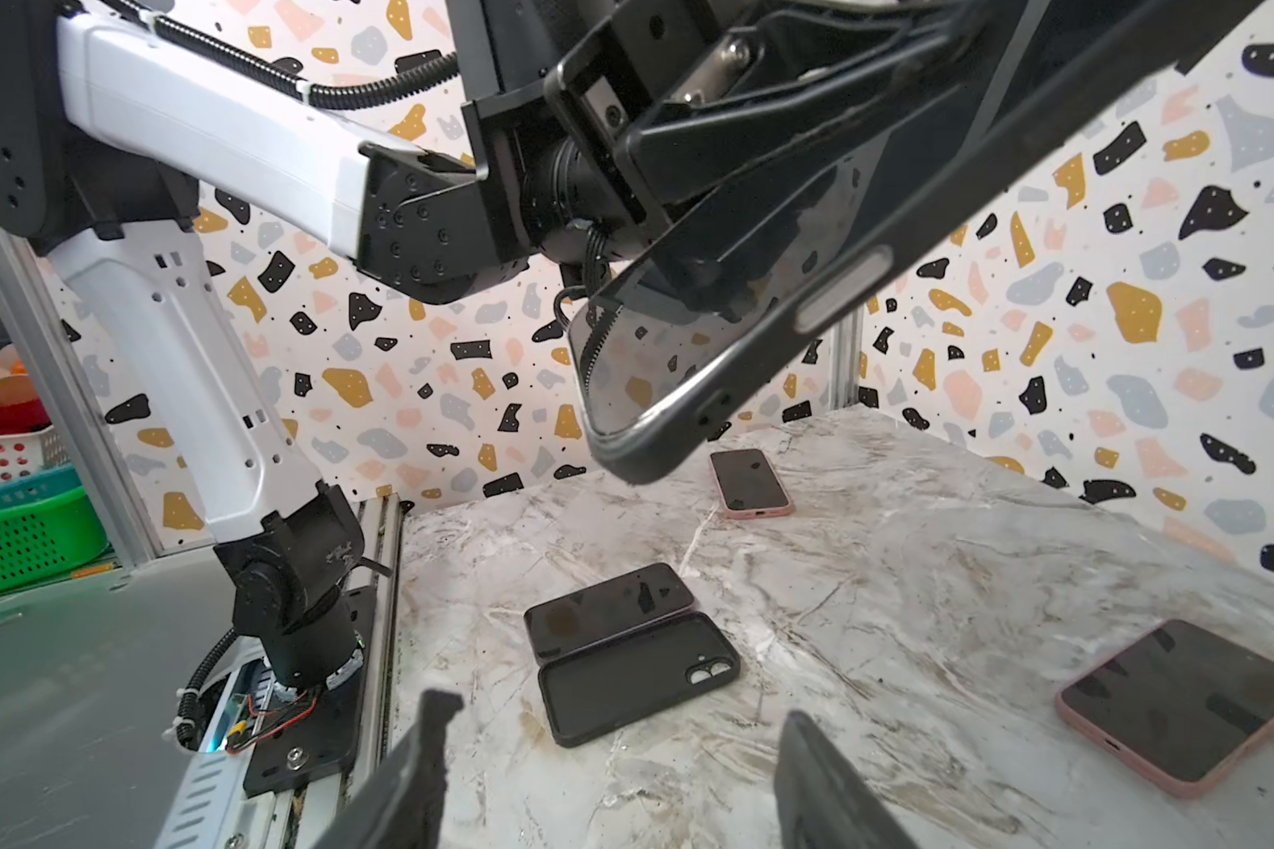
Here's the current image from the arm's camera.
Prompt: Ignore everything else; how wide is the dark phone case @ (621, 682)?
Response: 2.7 inches or so.

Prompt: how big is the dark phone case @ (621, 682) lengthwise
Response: About 6.0 inches, I think.

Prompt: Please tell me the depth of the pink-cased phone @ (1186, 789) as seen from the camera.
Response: About 12.1 inches from the camera.

